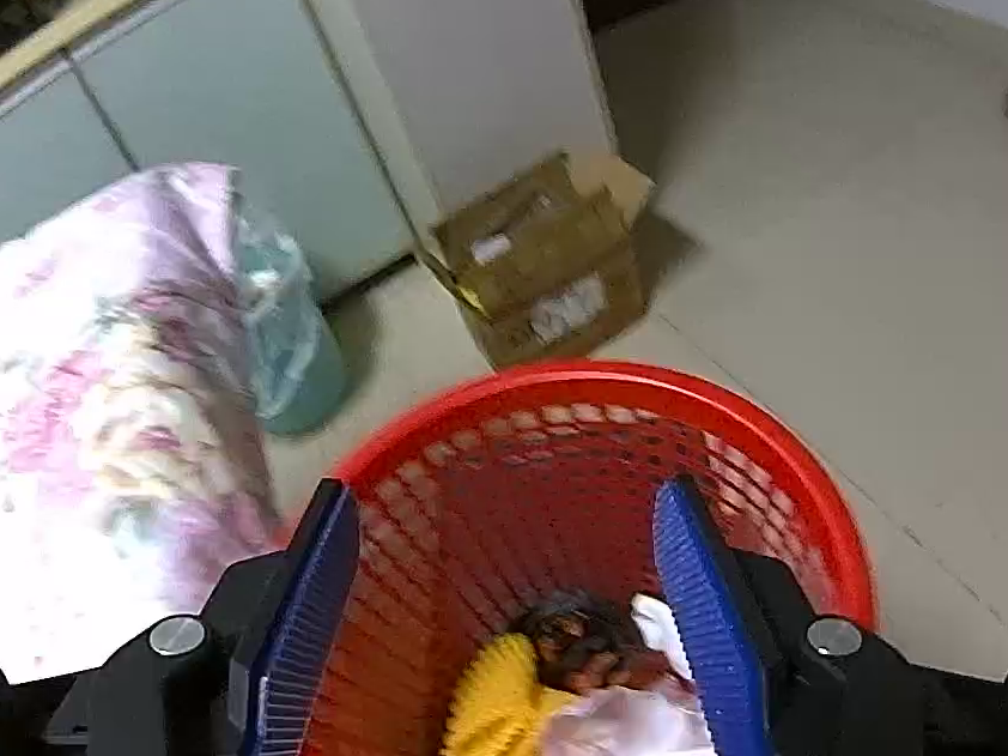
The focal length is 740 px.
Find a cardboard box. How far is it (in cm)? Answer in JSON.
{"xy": [536, 262], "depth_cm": 104.9}
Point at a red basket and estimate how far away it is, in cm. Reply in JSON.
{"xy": [510, 490], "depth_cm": 30.7}
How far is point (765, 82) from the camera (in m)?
1.634
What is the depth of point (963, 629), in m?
0.697
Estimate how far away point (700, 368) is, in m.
1.102
